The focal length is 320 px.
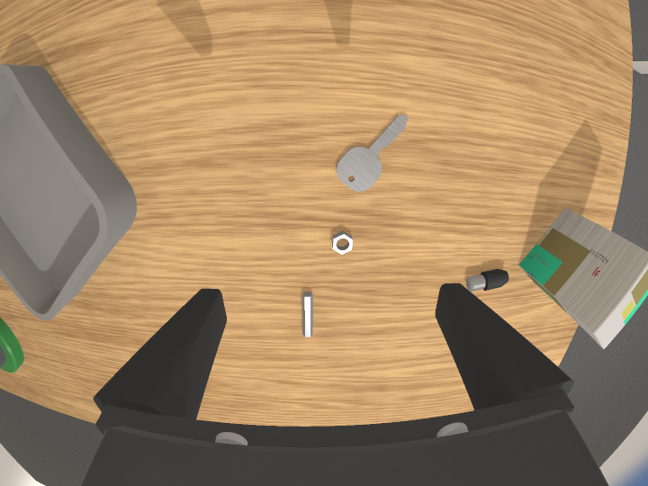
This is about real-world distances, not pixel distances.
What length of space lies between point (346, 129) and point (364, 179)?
0.111 feet

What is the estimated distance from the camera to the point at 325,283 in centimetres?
23.0

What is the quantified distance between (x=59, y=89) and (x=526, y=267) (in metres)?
0.388

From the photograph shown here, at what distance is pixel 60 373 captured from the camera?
27.0 cm

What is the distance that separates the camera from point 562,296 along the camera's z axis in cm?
17.7

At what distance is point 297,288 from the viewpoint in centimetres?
23.1

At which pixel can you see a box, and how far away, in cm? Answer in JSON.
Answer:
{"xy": [589, 274], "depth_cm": 16.4}

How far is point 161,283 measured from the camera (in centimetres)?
22.7

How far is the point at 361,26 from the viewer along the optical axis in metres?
0.165

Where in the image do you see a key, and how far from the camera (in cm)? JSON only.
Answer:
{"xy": [367, 158], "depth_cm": 19.4}

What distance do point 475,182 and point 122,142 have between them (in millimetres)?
247

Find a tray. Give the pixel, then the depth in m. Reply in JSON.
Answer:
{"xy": [49, 195], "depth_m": 0.192}

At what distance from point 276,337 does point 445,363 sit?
0.154 meters

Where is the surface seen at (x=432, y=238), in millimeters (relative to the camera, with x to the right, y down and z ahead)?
(77, -3, 220)

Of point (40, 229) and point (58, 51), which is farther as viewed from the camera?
point (40, 229)

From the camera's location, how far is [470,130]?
0.191 meters

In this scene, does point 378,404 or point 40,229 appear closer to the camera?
point 40,229

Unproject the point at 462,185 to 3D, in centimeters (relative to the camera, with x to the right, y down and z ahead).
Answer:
(9.5, -3.9, 20.6)

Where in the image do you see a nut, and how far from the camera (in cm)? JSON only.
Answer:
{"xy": [345, 247], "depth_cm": 21.6}

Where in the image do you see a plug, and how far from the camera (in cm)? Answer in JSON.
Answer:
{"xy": [487, 280], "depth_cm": 22.1}

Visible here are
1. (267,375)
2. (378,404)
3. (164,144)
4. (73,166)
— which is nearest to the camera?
(73,166)

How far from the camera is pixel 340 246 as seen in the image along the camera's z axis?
0.721ft
